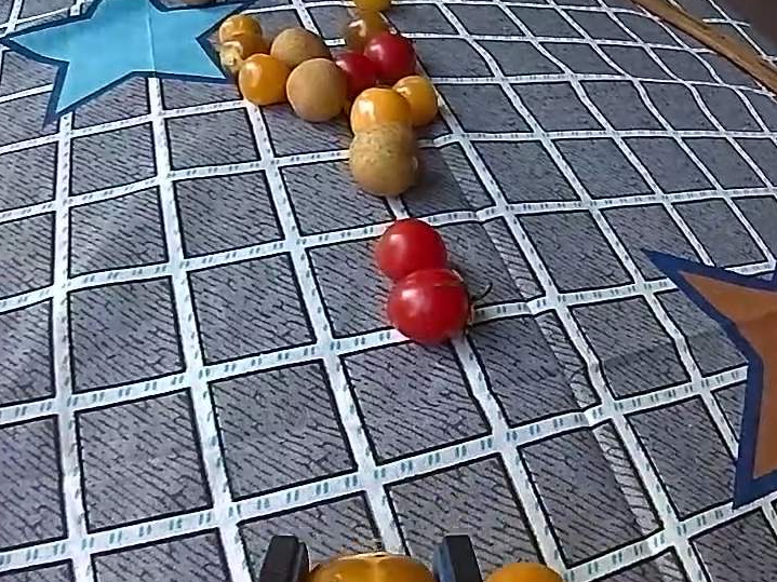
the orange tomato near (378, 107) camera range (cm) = 23.3
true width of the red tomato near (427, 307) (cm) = 2.4
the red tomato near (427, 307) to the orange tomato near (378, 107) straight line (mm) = 93
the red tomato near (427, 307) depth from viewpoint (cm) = 18.8
